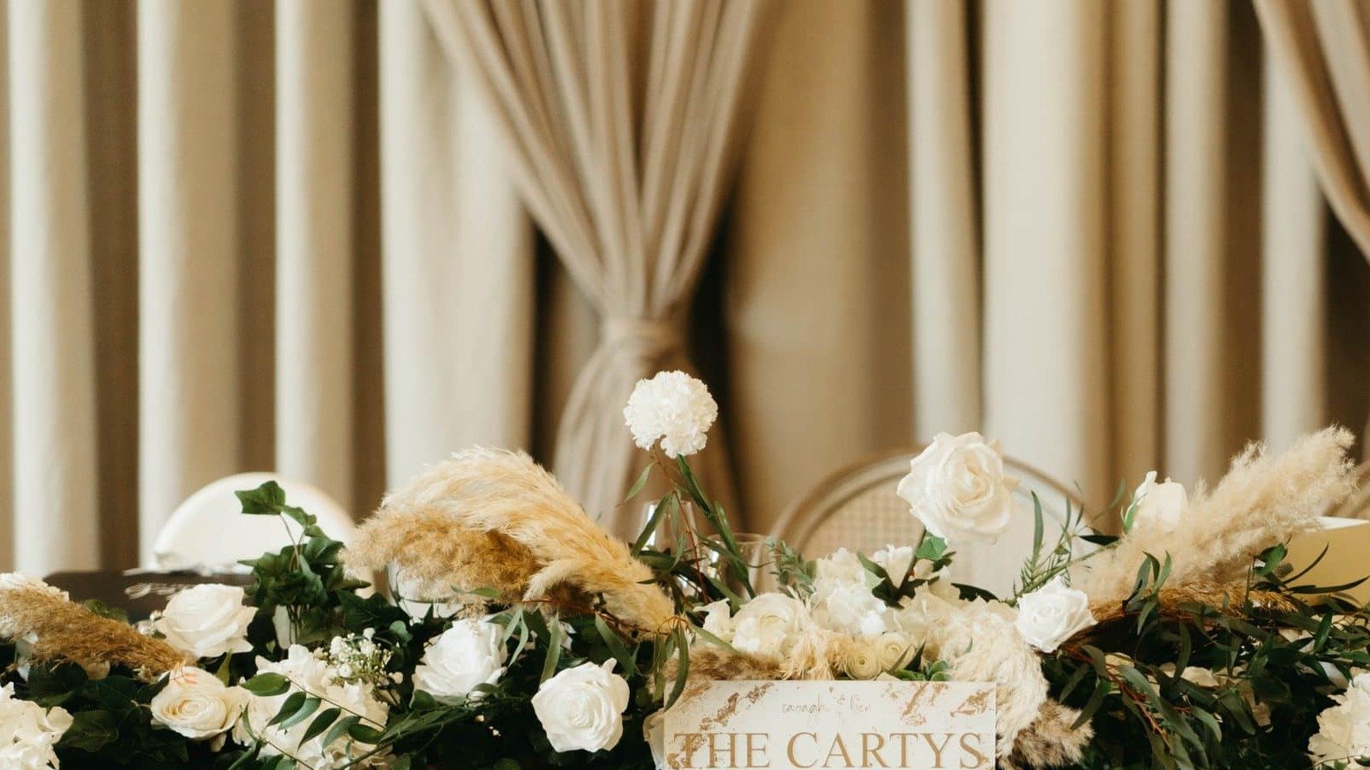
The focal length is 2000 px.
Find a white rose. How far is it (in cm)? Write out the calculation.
Pixel: (960, 488)
Edge pixels: (919, 456), (1006, 527)
Size in pixels = sqrt((1006 - 919)^2 + (527 - 456)^2) = 112 px
True size ≈ 9.7 cm
Depth = focal length * true size / size in pixels = 2000 * 9.7 / 112 = 173.2 cm
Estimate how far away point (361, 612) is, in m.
1.791
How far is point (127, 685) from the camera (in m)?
1.740
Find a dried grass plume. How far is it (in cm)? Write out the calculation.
Pixel: (507, 535)
Edge pixels: (382, 505), (670, 600)
Size in pixels = sqrt((670 - 382)^2 + (600 - 505)^2) = 303 px
True size ≈ 24.9 cm
Depth = focal length * true size / size in pixels = 2000 * 24.9 / 303 = 164.4 cm
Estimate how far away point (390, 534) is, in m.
1.602
